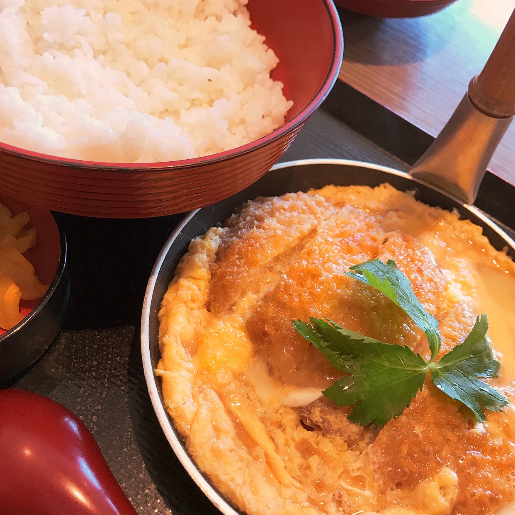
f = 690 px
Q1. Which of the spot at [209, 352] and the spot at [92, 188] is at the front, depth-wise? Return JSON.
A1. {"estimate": "spot at [92, 188]"}

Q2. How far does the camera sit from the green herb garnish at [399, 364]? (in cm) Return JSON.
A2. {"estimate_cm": 25.3}

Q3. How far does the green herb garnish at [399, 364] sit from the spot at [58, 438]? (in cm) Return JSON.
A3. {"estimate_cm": 12.5}

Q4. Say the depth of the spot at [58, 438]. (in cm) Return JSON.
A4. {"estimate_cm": 24.4}

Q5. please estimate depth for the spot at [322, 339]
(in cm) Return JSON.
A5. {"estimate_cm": 25.9}

